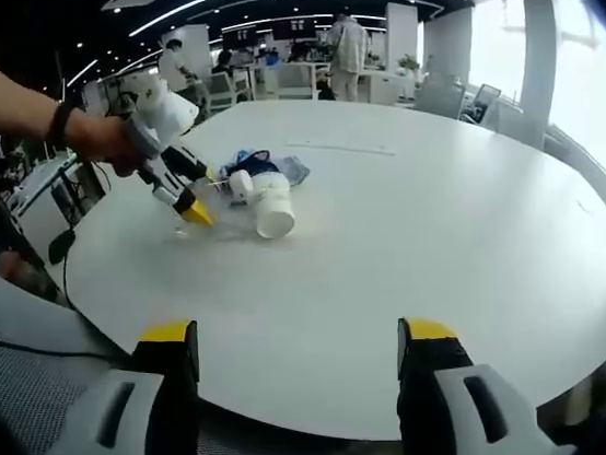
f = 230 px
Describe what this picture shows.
A hand holds a gripper device with a yellow tip near a white cup-like object and some blue material on a white table in an open office, with people and chairs in the background.
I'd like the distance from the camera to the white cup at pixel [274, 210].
29.5cm
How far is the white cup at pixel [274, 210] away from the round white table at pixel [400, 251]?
18.1cm
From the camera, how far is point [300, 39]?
234.3cm
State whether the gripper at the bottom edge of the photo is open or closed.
It is open.
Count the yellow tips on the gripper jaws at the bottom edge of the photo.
two
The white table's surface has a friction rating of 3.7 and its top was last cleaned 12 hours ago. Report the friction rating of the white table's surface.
The friction rating of the white table's surface is 3.7.
